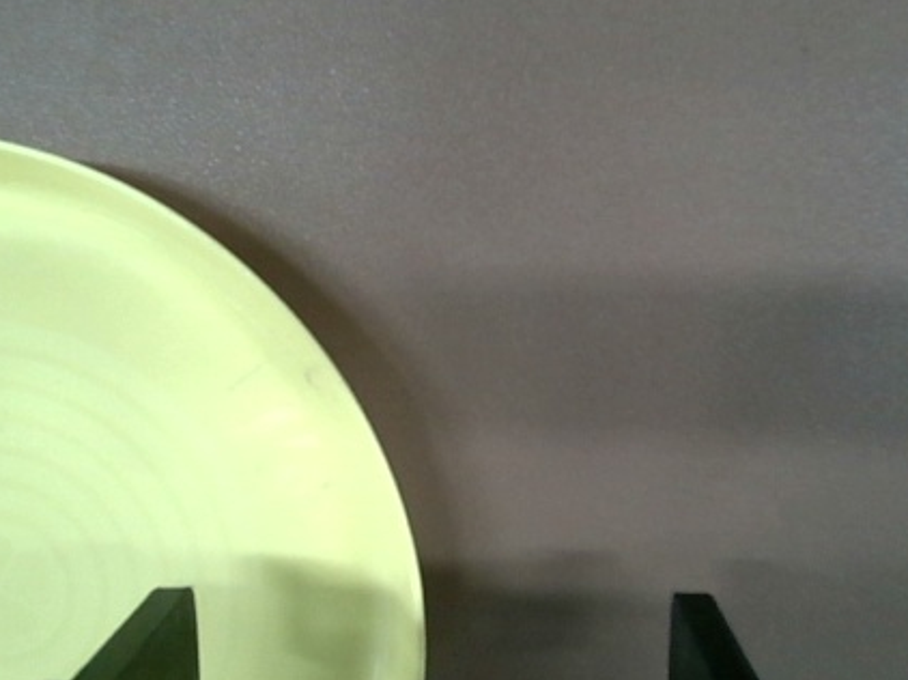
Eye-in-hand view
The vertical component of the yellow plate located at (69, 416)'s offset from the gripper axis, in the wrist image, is 1.6 inches up.
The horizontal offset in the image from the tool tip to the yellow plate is 2.9 inches to the left.
